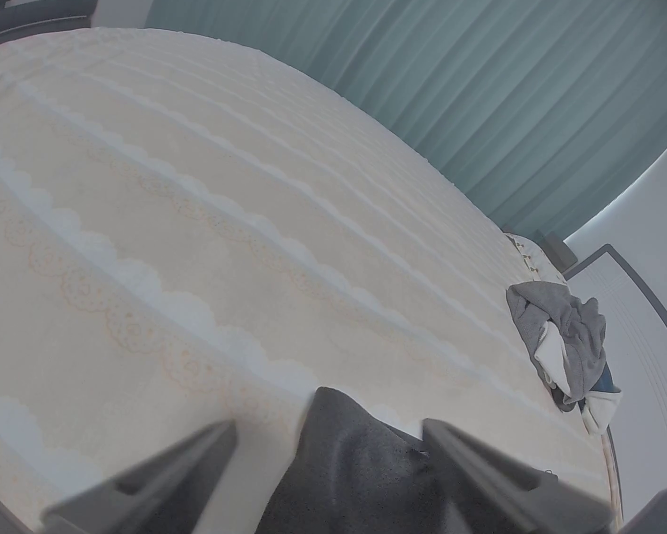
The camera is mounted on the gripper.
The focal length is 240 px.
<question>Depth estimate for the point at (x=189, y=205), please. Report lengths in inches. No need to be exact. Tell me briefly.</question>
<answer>Relative to the camera, the point at (x=189, y=205) sits at a depth of 5 inches.</answer>
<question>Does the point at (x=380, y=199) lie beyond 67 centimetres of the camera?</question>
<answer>no</answer>
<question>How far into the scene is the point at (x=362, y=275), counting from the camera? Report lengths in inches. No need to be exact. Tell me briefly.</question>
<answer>The range from the camera to the point at (x=362, y=275) is 7 inches.</answer>
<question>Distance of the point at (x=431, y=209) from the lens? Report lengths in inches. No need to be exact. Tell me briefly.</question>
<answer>The distance between the lens and the point at (x=431, y=209) is 18 inches.</answer>
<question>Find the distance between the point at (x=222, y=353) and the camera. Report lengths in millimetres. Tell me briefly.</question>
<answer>In this image, the depth of the point at (x=222, y=353) is roughly 93 millimetres.</answer>
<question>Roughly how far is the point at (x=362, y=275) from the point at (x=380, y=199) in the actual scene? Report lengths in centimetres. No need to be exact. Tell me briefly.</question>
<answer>Between the point at (x=362, y=275) and the point at (x=380, y=199), the distance is 16 centimetres.</answer>
